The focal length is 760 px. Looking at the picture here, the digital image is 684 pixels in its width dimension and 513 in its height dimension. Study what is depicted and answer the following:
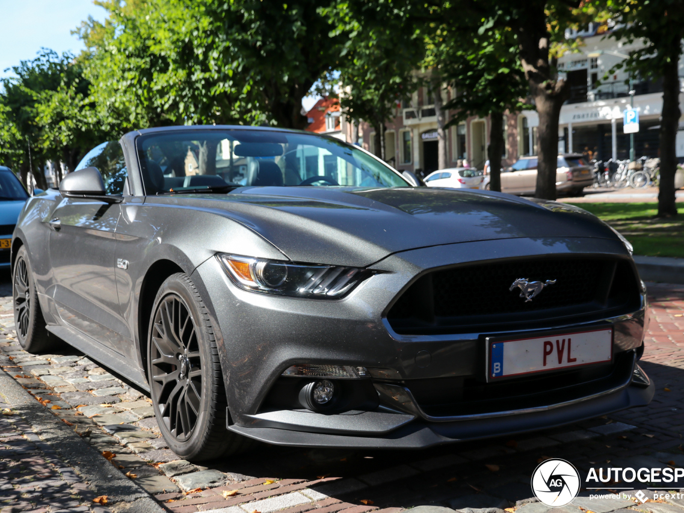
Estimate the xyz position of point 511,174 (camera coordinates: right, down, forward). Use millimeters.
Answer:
(6941, -3385, 31341)

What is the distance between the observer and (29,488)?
2878mm

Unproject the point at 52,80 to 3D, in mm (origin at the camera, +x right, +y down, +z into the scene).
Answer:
(-15415, -9359, 40400)

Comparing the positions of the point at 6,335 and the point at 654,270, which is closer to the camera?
the point at 6,335

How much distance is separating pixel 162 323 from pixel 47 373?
218cm

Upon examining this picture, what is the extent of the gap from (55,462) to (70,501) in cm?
45

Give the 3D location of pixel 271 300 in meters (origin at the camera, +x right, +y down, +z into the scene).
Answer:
(-0.25, 0.15, 2.68)

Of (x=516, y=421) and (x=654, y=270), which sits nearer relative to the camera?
(x=516, y=421)

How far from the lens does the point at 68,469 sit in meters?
3.08

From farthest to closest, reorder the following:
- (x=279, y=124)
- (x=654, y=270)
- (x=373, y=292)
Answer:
(x=279, y=124), (x=654, y=270), (x=373, y=292)

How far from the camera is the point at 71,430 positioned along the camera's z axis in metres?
3.63

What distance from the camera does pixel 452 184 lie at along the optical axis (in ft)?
103

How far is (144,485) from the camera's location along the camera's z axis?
3.03 metres

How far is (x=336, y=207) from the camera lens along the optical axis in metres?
3.12

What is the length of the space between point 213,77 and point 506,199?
51.3 ft

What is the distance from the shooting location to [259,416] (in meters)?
2.73

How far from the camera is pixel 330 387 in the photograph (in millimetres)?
2709

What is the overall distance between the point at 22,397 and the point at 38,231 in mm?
1442

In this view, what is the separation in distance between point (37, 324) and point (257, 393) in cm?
332

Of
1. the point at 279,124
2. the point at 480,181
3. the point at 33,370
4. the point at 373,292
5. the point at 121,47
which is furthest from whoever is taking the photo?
the point at 480,181

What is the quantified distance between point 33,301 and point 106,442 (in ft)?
7.02

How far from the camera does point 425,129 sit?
178 ft

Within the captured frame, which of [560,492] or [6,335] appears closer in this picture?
[560,492]
